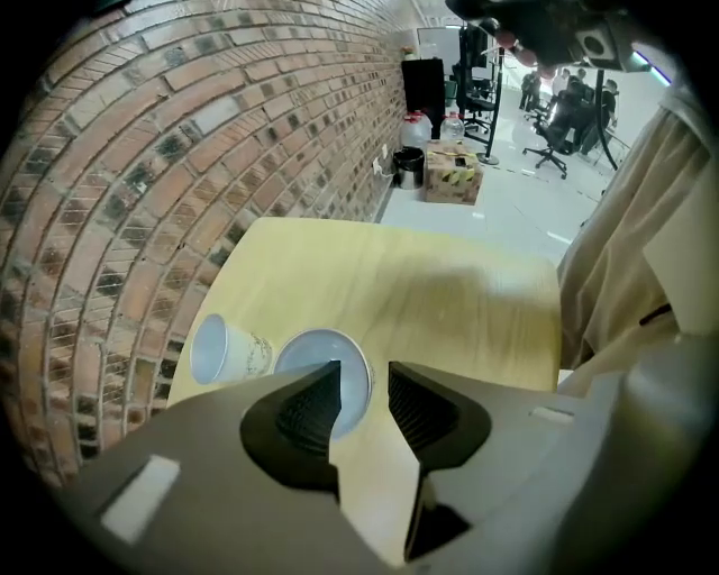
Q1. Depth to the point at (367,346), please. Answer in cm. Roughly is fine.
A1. Around 19 cm.

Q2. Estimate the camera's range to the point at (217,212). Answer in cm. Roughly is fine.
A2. Around 29 cm.

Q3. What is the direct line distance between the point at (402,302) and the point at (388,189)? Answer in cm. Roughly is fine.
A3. Around 137 cm.

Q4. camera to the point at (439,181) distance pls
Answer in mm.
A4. Around 1066 mm.

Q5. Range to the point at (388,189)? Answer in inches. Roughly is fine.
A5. Around 51 in.

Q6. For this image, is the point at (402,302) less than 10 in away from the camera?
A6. Yes.

